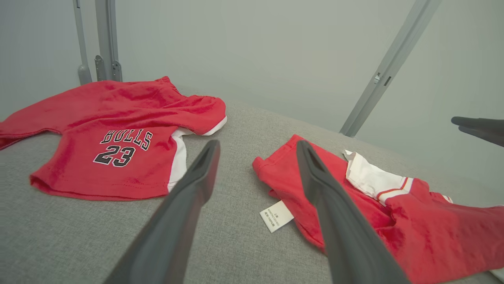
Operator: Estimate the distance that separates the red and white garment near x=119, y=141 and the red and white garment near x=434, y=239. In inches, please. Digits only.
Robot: 16.4
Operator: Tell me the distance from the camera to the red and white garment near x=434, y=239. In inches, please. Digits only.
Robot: 8.7
